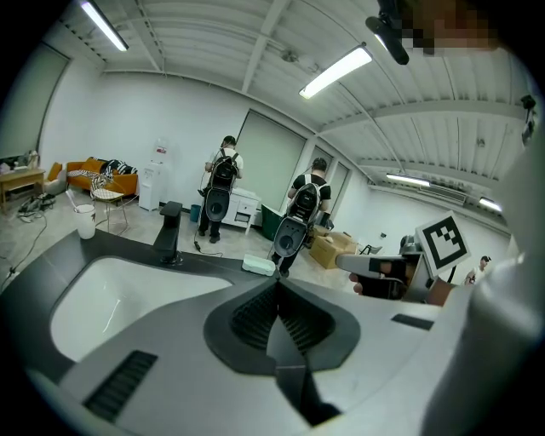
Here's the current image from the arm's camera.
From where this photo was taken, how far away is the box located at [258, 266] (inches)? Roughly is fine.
18 in.

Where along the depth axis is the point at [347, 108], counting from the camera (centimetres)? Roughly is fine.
172 cm.

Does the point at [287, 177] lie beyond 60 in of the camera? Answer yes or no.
Yes.

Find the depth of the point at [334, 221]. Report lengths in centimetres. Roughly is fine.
398 cm.

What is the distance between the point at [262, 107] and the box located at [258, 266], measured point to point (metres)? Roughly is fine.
3.21 m.

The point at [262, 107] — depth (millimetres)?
2336 mm.

